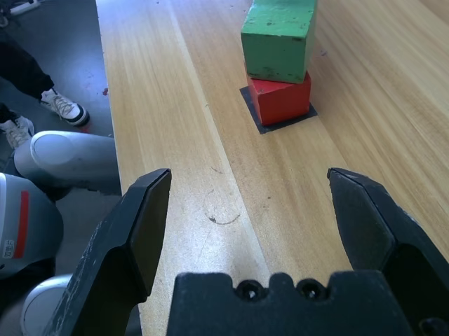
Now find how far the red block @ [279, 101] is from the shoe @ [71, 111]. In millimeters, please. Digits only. 1418
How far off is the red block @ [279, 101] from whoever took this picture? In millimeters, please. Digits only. 211
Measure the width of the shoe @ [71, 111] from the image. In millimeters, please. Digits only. 91
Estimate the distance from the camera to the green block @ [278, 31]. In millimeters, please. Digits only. 166
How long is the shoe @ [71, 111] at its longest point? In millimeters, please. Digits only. 256
